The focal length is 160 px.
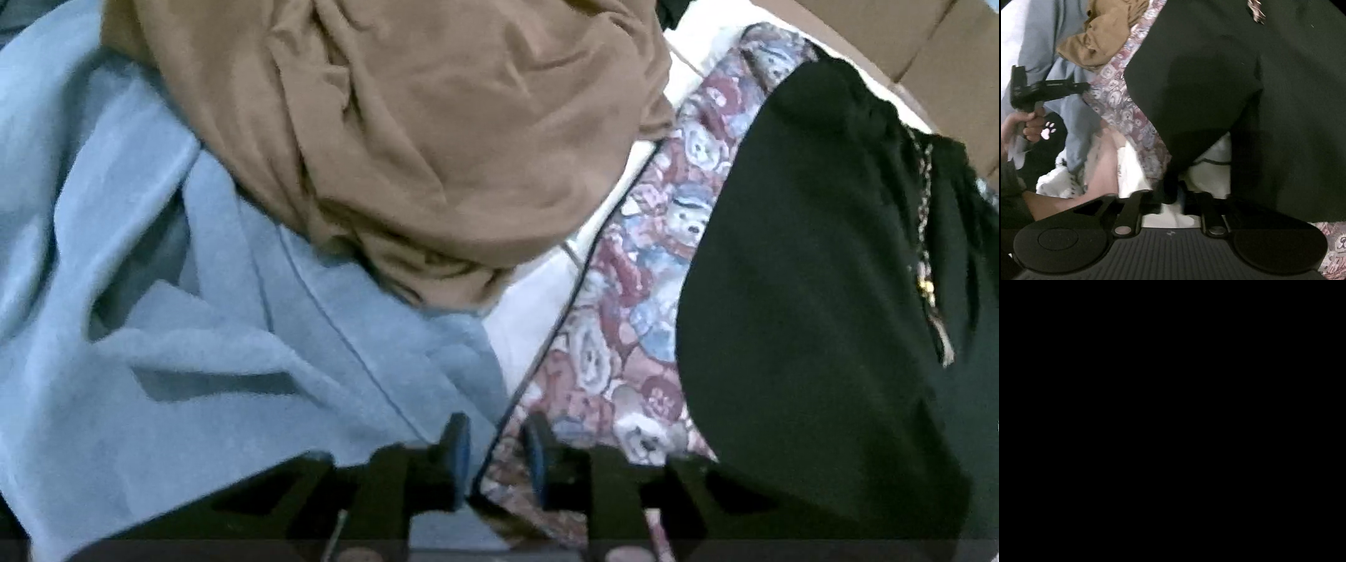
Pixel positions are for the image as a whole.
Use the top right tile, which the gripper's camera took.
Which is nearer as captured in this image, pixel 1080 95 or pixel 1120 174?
pixel 1120 174

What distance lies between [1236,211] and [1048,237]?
0.09 meters

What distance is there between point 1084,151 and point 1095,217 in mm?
382

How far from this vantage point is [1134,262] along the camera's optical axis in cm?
4.0

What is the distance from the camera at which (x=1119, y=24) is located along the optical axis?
12.13 inches

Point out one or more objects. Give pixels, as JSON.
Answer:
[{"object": "black garment", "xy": [1216, 75]}, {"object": "white sheet", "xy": [1216, 148]}]

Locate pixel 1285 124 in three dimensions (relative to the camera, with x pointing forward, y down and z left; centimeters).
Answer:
(11.4, -1.9, -9.8)

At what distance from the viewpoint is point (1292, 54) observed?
105mm

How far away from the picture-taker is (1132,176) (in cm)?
25.9

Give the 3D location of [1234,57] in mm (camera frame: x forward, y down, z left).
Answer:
(147, -98, -68)

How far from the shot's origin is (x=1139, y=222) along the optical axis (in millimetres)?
63

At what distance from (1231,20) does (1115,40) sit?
0.968 feet

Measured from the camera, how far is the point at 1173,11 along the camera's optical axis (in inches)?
7.98

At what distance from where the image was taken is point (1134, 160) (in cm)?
26.2

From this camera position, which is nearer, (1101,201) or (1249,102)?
(1101,201)

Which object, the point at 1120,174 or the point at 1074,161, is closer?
the point at 1120,174

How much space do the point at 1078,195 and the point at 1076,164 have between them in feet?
0.31

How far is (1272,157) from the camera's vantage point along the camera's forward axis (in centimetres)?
12.1
